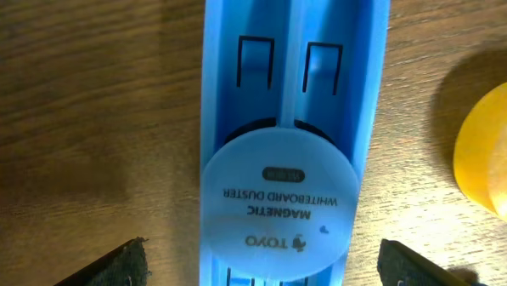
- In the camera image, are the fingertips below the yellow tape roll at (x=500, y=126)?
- yes
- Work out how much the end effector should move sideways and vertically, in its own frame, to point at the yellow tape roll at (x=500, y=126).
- 0.081 meters to the right; 0.040 meters up
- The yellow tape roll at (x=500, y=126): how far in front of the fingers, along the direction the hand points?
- 0.018 meters
